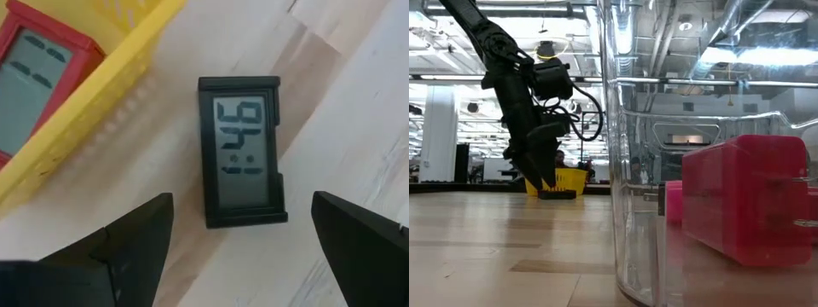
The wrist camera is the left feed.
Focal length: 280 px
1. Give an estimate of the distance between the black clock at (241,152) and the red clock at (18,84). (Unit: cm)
9.3
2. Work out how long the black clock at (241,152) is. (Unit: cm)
6.2
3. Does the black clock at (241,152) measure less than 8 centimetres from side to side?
yes
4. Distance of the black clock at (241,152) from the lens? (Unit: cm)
11.6
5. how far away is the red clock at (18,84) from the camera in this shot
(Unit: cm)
10.7
